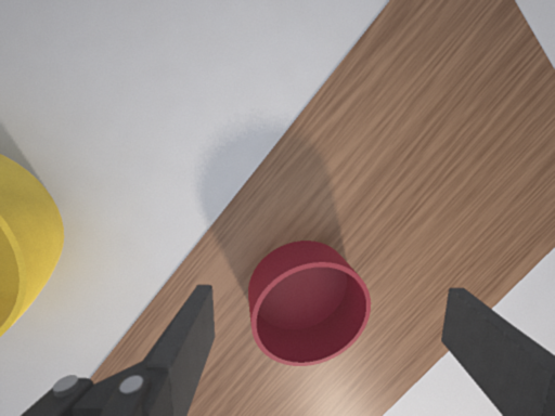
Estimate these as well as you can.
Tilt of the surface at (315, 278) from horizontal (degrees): 0°
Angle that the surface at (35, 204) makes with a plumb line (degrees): 9°
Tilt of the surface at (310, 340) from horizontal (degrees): 89°
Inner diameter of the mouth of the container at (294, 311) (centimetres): 8.6 cm
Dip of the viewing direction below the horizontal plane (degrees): 69°
